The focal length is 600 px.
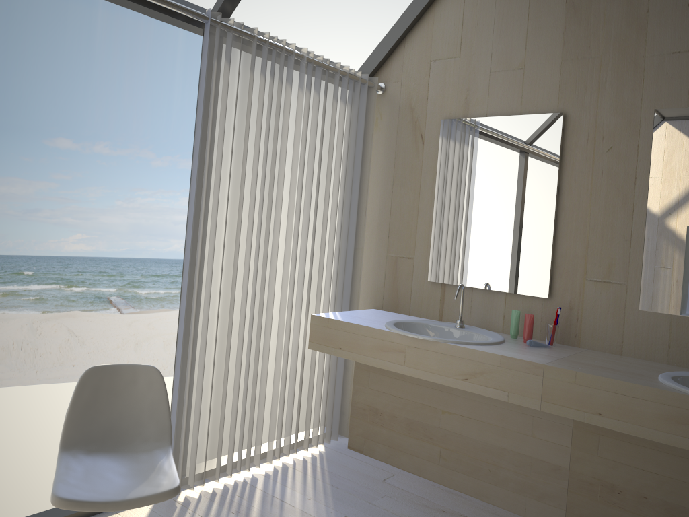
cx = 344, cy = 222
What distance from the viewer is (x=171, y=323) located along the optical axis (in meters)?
12.9

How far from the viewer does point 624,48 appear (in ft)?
8.69

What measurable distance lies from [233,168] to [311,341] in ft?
3.14

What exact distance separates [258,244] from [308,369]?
2.60 feet

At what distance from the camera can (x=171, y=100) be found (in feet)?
41.8

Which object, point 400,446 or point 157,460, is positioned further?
point 400,446

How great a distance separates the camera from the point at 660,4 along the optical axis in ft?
8.42

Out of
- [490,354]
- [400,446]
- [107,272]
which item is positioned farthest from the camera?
[107,272]

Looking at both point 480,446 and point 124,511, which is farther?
point 480,446

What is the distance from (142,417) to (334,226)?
145cm

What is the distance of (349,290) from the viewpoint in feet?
11.0

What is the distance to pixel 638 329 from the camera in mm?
2543

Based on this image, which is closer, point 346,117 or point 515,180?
point 515,180

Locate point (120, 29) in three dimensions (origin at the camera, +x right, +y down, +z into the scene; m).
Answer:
(-4.58, -3.94, 12.17)

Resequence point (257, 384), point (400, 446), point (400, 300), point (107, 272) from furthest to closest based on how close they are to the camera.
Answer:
1. point (107, 272)
2. point (400, 300)
3. point (400, 446)
4. point (257, 384)

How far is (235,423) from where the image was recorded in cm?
275

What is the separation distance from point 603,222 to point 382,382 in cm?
139

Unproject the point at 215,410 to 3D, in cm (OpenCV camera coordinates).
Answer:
(-59, 85, 271)

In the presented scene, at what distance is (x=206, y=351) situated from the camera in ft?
8.71

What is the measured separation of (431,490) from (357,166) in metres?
1.71

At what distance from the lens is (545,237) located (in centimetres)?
280

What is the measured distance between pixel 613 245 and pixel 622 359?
19.3 inches

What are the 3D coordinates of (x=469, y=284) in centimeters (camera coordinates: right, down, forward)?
(64, 31, 303)
